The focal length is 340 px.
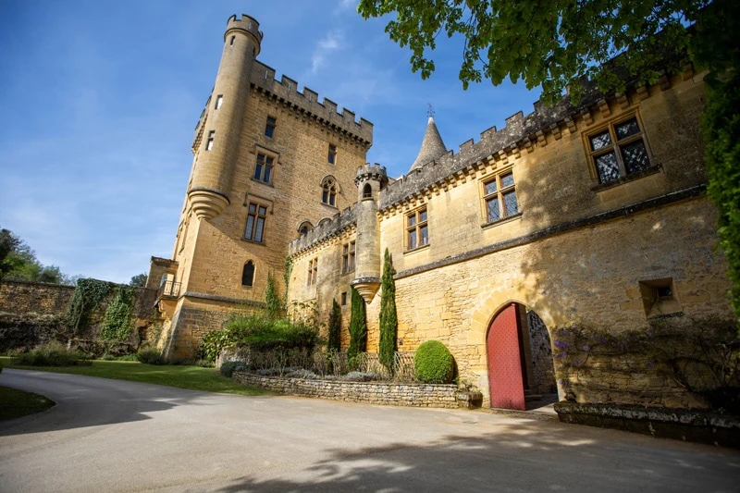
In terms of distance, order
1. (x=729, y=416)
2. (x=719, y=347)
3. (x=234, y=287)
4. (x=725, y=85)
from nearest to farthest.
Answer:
1. (x=725, y=85)
2. (x=729, y=416)
3. (x=719, y=347)
4. (x=234, y=287)

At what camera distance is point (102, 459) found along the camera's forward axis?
3.48 m

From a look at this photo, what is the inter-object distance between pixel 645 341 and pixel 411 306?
6334 mm

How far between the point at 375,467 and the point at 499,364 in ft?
20.8

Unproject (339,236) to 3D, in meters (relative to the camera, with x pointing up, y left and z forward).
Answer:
(0.48, 1.41, 15.91)

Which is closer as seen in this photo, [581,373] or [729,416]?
[729,416]

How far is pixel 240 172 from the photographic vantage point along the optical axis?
62.5 ft

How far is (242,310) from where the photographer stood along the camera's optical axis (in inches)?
682

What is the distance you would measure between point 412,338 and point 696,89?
9.05m

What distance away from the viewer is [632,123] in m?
7.63

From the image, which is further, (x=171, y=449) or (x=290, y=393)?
(x=290, y=393)

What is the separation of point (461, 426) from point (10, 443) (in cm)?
613

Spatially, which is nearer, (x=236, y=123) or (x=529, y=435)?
(x=529, y=435)

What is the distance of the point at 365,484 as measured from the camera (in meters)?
3.00

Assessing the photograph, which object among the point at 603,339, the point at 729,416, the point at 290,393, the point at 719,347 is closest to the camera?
the point at 729,416

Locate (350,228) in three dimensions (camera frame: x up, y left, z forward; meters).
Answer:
(0.79, 0.89, 15.22)

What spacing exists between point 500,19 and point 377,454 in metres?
5.90

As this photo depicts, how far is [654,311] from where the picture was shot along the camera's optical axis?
650 cm

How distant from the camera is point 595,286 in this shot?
23.8ft

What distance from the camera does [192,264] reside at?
53.2 ft

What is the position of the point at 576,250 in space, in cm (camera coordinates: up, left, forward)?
(-8, -471, 772)

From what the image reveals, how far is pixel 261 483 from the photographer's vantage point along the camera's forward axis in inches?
116

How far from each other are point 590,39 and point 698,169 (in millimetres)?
3346
